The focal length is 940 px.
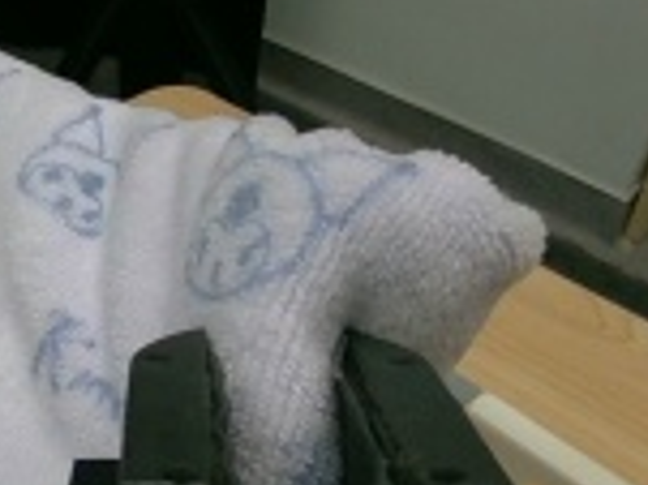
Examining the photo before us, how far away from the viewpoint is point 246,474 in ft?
0.30

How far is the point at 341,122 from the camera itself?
164.6 cm

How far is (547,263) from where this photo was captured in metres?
1.51

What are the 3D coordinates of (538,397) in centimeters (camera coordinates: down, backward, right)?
(6.3, -38.6, 8.4)

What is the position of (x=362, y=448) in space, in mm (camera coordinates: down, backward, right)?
(19, -86, 3)

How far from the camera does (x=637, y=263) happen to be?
1.45m

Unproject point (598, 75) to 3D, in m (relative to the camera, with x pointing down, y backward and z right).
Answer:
(-0.225, -1.385, 0.369)

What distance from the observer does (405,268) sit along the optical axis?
0.332 feet

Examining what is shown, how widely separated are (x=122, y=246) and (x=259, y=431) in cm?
5.1

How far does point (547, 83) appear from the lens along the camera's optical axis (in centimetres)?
142.9

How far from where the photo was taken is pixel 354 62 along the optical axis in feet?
5.25

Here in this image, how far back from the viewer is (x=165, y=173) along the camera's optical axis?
0.14 metres

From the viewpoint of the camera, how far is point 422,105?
1563mm

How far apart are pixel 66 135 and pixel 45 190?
0.01 metres
